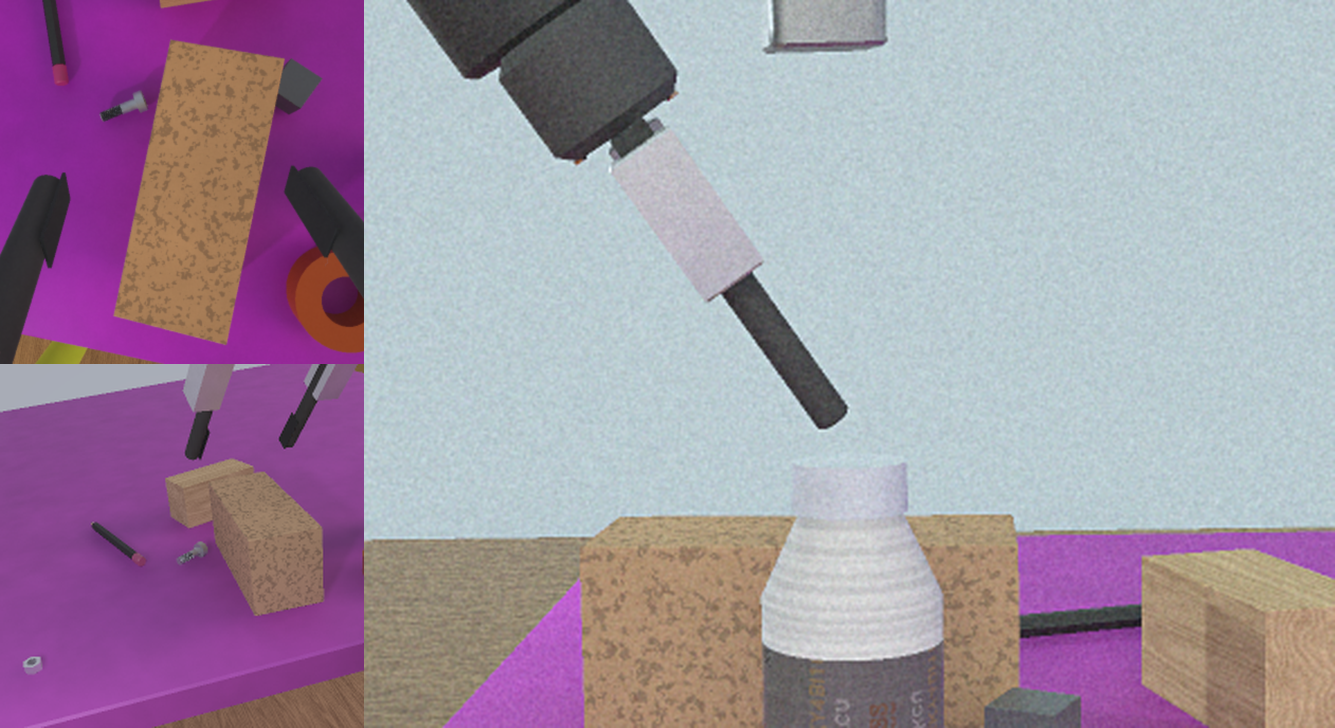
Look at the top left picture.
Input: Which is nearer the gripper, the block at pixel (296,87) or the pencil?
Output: the block
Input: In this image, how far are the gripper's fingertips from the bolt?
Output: around 0.125 m
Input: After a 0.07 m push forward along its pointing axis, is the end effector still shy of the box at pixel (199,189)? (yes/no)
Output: no
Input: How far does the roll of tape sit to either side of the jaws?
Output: right by 0.093 m
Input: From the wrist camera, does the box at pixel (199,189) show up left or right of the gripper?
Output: right
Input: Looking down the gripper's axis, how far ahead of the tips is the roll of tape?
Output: around 0.024 m
